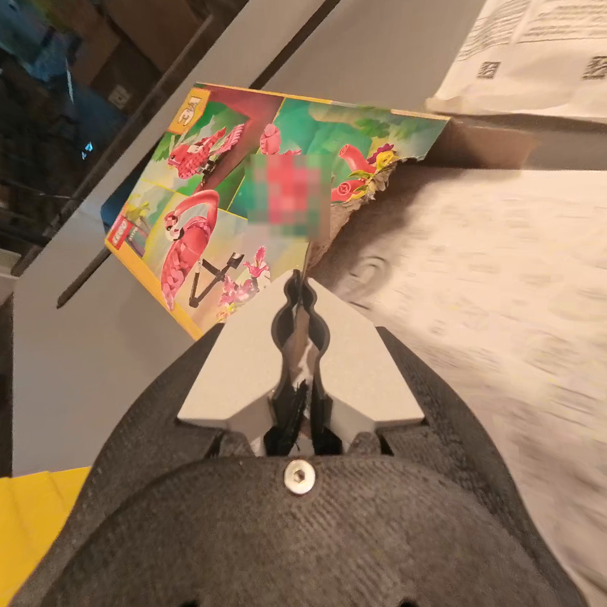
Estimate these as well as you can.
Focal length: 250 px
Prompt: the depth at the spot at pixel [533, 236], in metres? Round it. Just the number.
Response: 0.14

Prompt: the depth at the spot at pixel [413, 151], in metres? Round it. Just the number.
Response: 0.14

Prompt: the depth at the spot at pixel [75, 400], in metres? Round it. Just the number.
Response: 0.33

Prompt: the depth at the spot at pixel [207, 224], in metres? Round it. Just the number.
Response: 0.19

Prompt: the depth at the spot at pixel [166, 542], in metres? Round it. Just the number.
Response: 0.04

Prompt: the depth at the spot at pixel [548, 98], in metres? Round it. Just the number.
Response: 0.16

